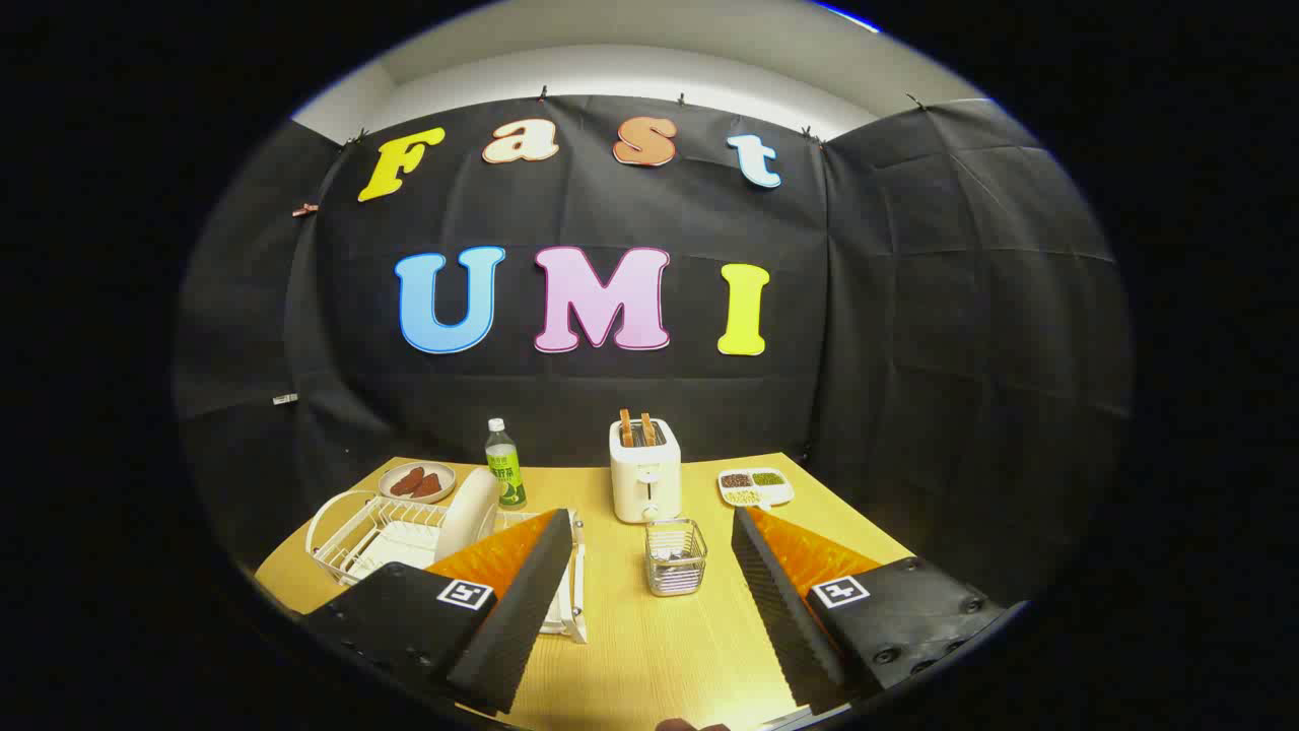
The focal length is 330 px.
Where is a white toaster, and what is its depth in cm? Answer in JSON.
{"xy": [642, 465], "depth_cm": 52.3}
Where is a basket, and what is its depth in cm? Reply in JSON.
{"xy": [674, 539], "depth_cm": 42.9}
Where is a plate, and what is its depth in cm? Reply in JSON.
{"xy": [439, 468], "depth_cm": 66.6}
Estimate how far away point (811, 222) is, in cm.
93.9
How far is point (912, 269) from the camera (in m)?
0.735
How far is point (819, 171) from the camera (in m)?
0.922
